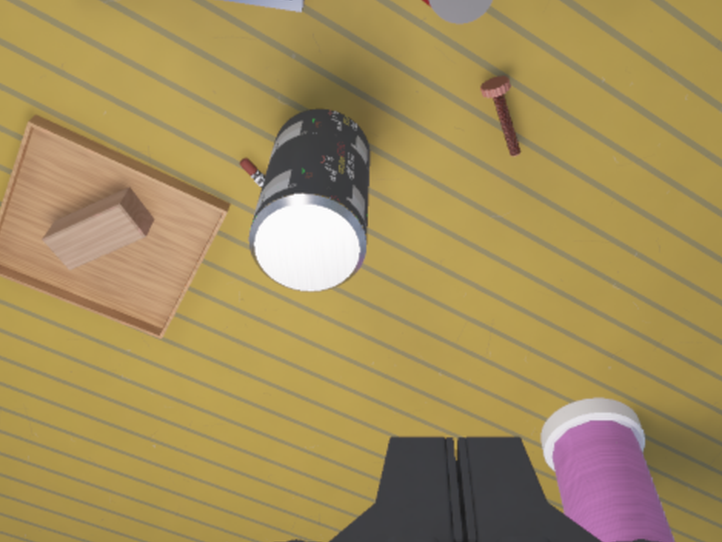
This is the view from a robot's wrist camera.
the can lateral position vs fingertips: Left 5.2 centimeters
the bolt @ (501, 105) left-right relation to gripper: Right
claw tip to the spot at (256, 54) distance: 40.6 centimeters
the spot at (311, 43) side relative to gripper (left/right): Left
